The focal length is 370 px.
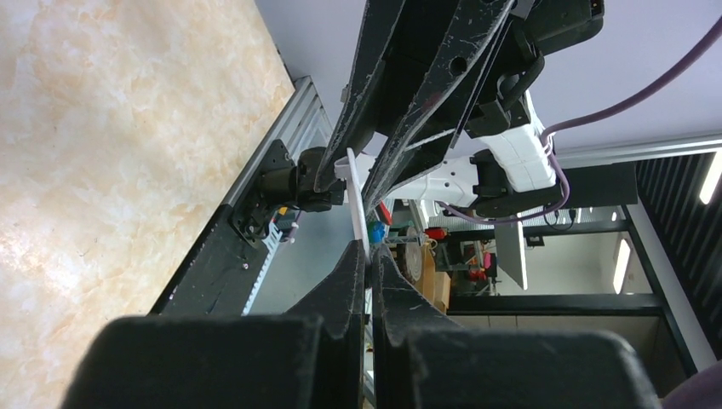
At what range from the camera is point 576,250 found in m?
4.084

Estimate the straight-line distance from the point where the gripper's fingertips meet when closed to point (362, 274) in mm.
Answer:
41

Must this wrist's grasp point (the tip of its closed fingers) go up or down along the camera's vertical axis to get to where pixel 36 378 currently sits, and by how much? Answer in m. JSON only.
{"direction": "down", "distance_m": 0.120}

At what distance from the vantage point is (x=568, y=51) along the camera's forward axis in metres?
0.662

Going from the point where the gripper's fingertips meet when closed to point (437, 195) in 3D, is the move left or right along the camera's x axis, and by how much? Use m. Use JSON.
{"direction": "right", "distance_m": 0.102}

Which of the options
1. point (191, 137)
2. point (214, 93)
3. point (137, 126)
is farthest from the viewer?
point (214, 93)

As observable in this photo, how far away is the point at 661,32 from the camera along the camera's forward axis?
0.618 meters

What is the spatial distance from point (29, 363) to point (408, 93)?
35.6 cm

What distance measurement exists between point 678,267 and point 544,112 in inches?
118.89

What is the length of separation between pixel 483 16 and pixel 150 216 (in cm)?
38.8

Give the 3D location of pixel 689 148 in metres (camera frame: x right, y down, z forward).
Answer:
(0.658, -0.114, 0.743)

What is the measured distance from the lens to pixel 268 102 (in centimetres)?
64.2

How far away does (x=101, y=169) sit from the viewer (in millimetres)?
356

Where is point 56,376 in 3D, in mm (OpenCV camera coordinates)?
(-260, 144, 305)

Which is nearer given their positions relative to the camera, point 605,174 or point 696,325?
point 605,174

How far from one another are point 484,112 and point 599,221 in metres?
4.251

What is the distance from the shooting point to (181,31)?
0.467 metres

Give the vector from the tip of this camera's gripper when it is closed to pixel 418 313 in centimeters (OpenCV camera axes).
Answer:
(1.1, 0.5, -6.8)

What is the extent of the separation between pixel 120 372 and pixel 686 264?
144.28 inches

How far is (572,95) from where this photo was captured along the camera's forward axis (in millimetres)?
725

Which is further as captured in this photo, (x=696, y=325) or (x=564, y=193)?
(x=696, y=325)

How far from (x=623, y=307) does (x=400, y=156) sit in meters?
3.922

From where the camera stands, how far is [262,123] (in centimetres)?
62.1

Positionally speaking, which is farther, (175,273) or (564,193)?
(564,193)

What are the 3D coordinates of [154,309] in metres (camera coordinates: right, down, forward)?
(-0.232, 0.115, 0.398)

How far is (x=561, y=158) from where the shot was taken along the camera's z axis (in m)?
0.815

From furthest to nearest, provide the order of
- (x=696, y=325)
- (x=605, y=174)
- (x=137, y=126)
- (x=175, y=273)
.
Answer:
1. (x=696, y=325)
2. (x=605, y=174)
3. (x=175, y=273)
4. (x=137, y=126)
